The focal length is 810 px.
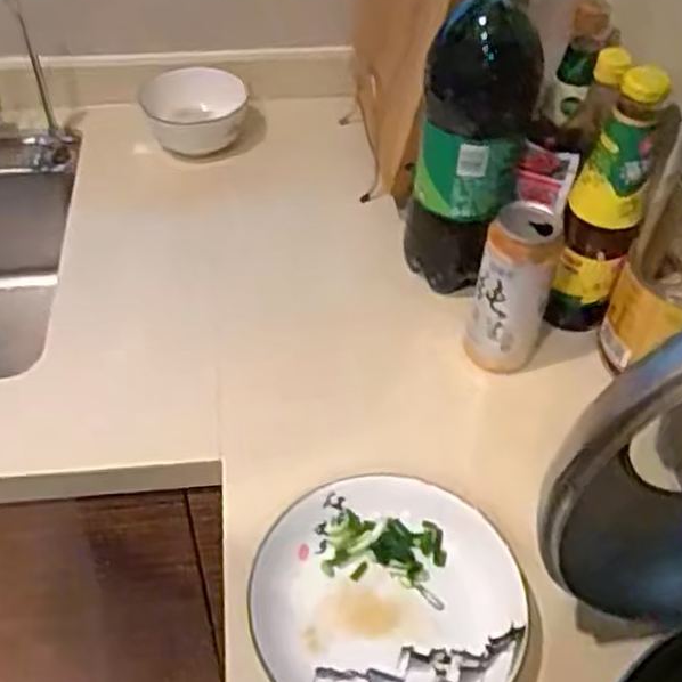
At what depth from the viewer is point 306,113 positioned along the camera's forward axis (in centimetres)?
107.6

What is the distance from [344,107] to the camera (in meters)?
1.058

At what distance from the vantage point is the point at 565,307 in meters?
0.804

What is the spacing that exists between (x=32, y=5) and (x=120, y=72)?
0.130 metres

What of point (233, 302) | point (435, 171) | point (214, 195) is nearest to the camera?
point (435, 171)

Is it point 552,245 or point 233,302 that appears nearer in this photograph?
point 552,245

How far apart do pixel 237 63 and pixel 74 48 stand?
21.7 cm

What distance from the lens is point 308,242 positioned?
92.6 centimetres

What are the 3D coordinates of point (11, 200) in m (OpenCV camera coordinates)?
(-0.411, -0.176, 1.005)

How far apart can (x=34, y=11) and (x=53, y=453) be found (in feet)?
1.939

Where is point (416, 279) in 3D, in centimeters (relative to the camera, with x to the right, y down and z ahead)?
(7.9, -6.4, 84.5)

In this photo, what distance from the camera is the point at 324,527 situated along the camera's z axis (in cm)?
65.4

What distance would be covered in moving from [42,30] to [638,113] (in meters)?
0.749

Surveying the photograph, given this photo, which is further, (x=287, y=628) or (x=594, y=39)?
(x=594, y=39)

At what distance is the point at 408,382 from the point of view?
0.792m

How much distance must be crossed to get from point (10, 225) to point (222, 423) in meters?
0.484

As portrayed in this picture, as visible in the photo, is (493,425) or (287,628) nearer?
(287,628)

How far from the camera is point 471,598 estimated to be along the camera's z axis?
62.5cm

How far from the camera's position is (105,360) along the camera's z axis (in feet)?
2.649

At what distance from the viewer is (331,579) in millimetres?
634

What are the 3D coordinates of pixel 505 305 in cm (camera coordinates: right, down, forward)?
(14.5, -3.2, 71.7)

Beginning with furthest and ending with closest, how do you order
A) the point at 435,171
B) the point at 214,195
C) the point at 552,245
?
the point at 214,195 → the point at 435,171 → the point at 552,245

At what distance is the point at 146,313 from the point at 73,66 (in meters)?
0.342
